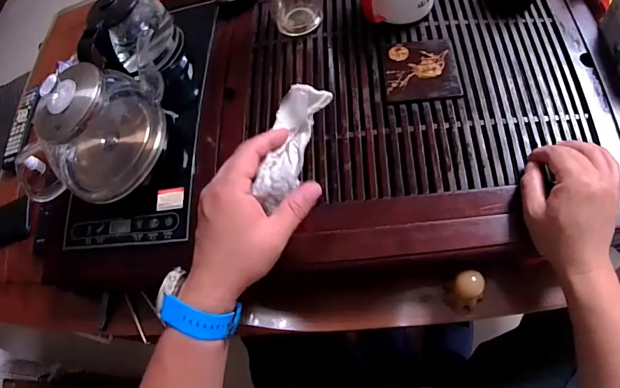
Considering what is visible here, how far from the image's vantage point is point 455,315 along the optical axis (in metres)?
0.44

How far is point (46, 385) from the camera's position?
80.8 centimetres

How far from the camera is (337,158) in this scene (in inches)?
17.81

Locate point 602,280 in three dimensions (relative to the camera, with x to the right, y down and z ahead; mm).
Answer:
(252, 76, 305)

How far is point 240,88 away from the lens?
512mm

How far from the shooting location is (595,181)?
30.4cm

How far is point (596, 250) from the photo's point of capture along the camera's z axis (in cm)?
30.8

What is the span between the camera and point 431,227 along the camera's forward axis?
15.13 inches

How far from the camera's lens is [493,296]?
18.16 inches

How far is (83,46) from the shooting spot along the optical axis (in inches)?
17.81

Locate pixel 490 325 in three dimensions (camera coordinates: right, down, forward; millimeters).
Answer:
(486, 365, 1062)

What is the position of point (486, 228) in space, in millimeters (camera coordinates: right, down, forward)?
(162, 32, 372)
